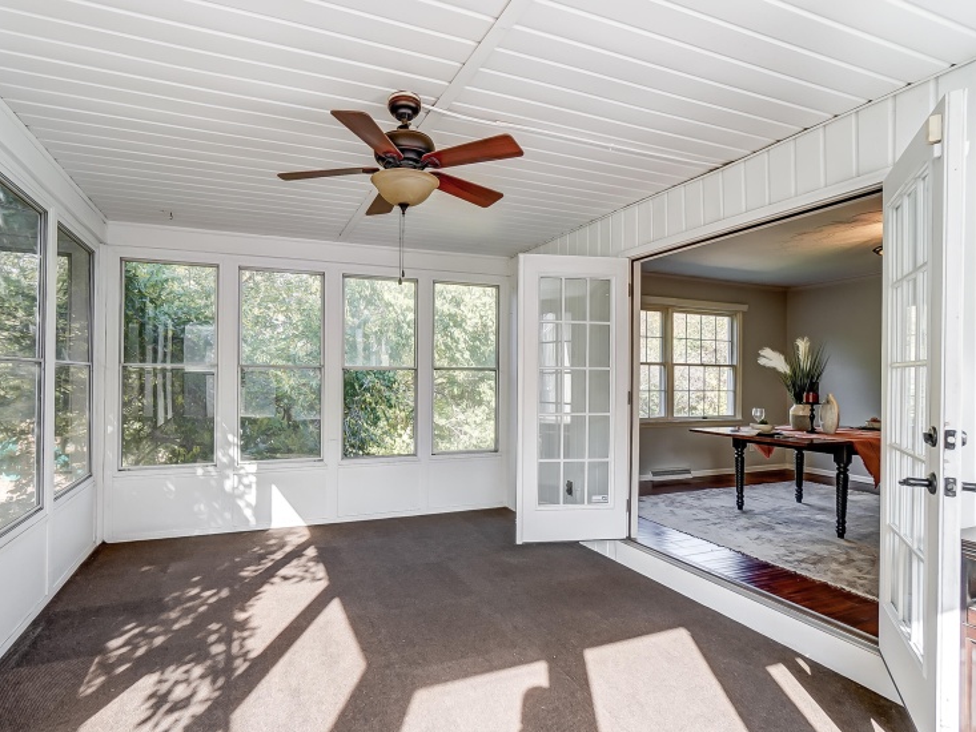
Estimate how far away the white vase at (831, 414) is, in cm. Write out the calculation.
Endpoints: (829, 393), (829, 434)
Real span ≈ 35.5 cm
Span in the image = 434 - 393 = 41 px
Focal length ≈ 530 px
Distance from the camera = focal length × real span / span in the image = 530 × 35.5 / 41 = 458.9 cm
